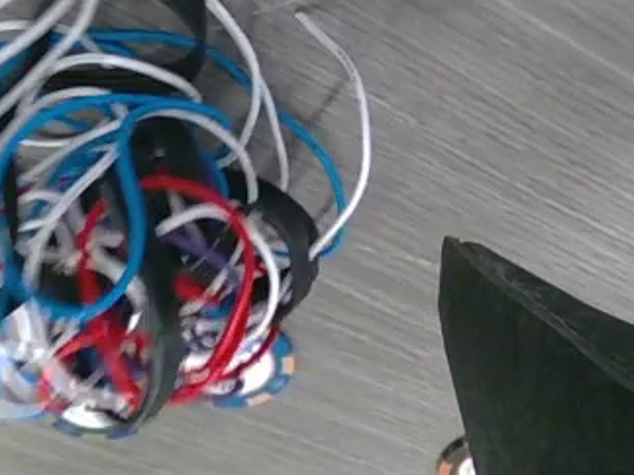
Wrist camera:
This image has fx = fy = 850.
How far away does pixel (x=79, y=373) sit from the point where this was shot?
a. 18.7cm
b. 12.8cm
Answer: a
How far away does pixel (x=583, y=199) sit from the point where this was shot?
a. 23.0cm
b. 11.2cm
c. 16.1cm
Answer: a
How far away does pixel (x=324, y=44) sit from the point where this was shot?
a. 12.5cm
b. 8.2cm
c. 19.1cm
Answer: c
How far away does pixel (x=305, y=10) sit from the point where this was shot?
a. 140.2cm
b. 36.4cm
c. 71.4cm
d. 18.5cm
Answer: d
How far away does pixel (x=177, y=252) sit from the point where this was shot?
a. 17.8cm
b. 29.2cm
c. 10.8cm
d. 6.6cm
Answer: a
How far away does pixel (x=315, y=415) sit from the point where this was shot?
a. 15.9cm
b. 5.0cm
c. 28.3cm
d. 8.9cm
Answer: c
